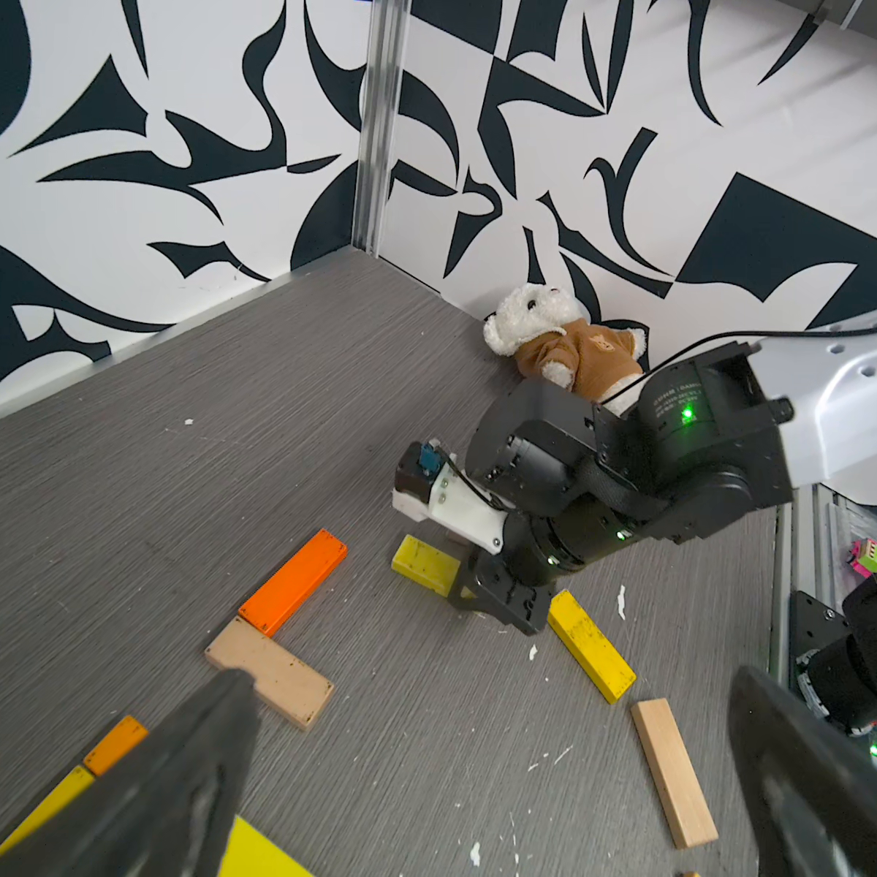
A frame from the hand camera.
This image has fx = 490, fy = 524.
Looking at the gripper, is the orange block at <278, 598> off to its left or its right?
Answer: Easy: left.
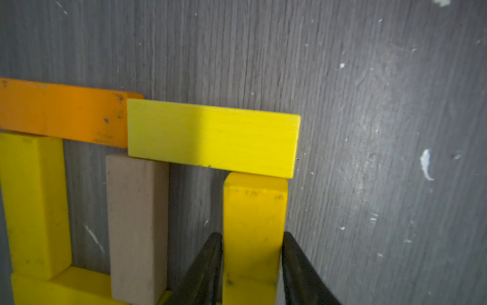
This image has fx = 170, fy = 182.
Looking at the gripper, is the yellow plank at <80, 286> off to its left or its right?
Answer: Easy: left.
